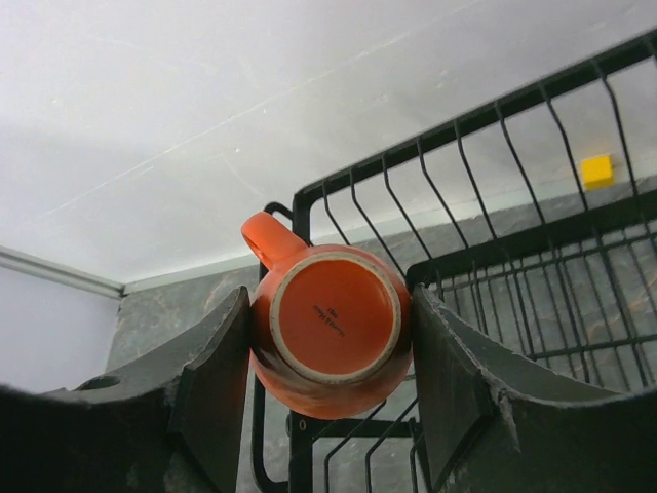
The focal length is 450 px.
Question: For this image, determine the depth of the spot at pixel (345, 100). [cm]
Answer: Close to 39 cm.

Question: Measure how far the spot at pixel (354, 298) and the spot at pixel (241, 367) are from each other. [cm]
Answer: That's roughly 4 cm.

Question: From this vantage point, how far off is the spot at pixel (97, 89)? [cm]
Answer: The spot at pixel (97, 89) sits about 41 cm away.

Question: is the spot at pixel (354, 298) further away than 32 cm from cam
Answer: nope

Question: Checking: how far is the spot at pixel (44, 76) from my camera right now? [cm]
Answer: Roughly 40 cm from the viewpoint.

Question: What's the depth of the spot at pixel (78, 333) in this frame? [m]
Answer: Around 0.91 m.

